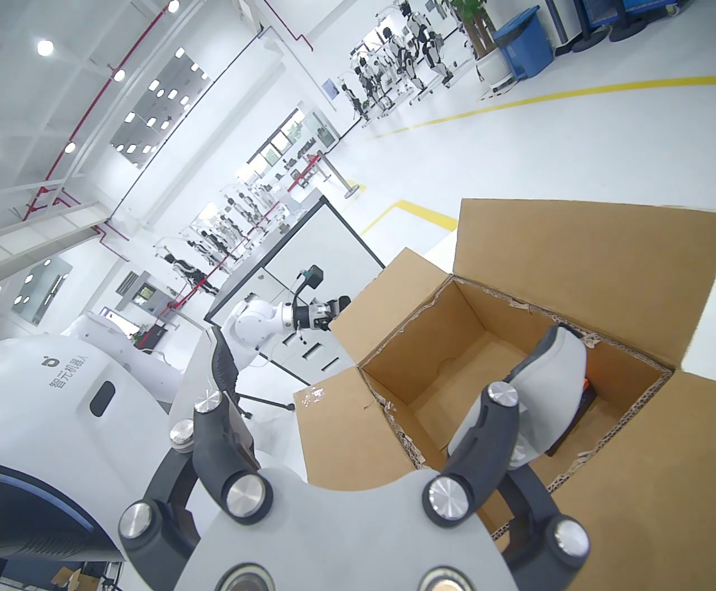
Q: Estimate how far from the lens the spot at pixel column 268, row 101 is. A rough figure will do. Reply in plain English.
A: Maybe 479 cm.
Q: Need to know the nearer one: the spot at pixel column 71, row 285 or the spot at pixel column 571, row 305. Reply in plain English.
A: It's the spot at pixel column 571, row 305.
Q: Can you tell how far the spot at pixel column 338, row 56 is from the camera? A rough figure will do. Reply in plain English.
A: It's roughly 465 cm from the lens.
